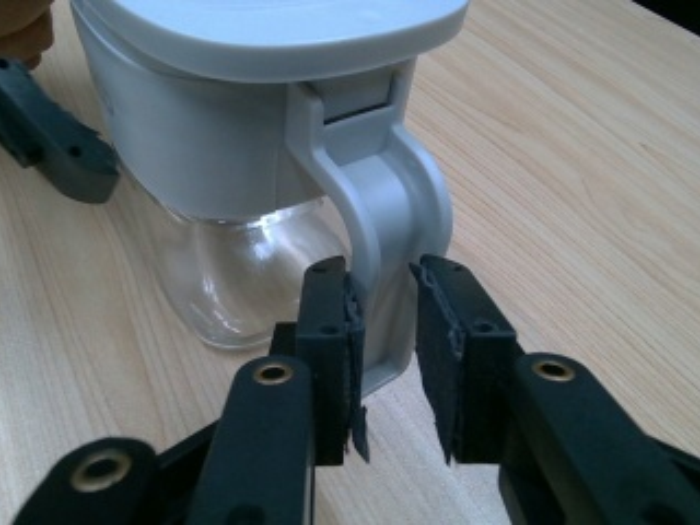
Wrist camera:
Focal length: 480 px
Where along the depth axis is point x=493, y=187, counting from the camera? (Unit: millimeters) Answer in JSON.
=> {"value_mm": 238}
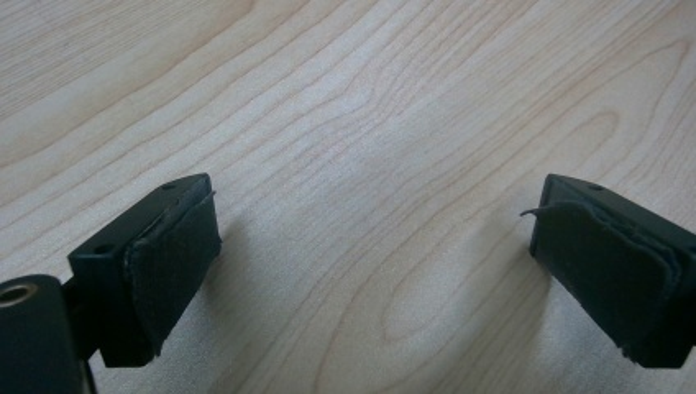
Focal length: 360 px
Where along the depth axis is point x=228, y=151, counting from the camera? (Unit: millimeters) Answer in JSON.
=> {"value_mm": 112}
